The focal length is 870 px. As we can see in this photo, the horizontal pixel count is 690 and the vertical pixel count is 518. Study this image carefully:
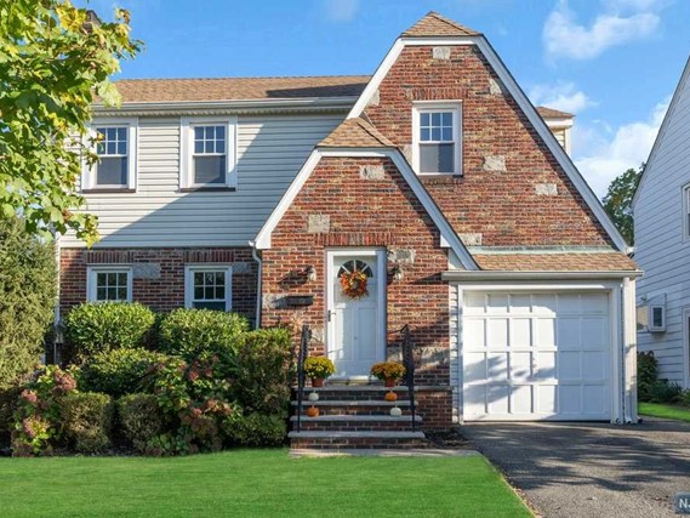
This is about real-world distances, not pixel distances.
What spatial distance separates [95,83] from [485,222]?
9590 millimetres

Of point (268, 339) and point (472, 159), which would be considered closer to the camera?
point (268, 339)

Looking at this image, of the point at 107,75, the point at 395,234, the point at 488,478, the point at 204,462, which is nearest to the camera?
the point at 107,75

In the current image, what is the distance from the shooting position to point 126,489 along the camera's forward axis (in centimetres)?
892

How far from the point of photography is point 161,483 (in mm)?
9243

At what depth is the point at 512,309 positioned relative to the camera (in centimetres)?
1478

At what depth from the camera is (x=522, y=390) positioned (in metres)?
14.7

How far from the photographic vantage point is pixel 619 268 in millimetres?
14583

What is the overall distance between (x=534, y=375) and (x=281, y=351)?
15.3 feet

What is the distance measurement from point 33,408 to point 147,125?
21.7 ft

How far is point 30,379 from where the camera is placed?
528 inches

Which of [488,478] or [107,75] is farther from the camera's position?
[488,478]

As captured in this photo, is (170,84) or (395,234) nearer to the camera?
(395,234)

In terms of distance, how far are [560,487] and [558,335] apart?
6.15 m

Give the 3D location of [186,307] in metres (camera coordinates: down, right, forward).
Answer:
(0.91, -2.97, 16.23)

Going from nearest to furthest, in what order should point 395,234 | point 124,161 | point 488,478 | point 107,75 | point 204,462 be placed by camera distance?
point 107,75
point 488,478
point 204,462
point 395,234
point 124,161

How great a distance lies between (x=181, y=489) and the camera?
8.82m

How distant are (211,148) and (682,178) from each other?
38.2ft

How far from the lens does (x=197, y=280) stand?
16.5m

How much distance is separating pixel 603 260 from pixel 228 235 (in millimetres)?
6819

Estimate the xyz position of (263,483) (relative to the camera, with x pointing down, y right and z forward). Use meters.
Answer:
(2.34, -0.85, 9.04)

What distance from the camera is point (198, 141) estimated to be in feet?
55.6

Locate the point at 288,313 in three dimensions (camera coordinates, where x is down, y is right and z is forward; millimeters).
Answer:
(886, -926, 14103)
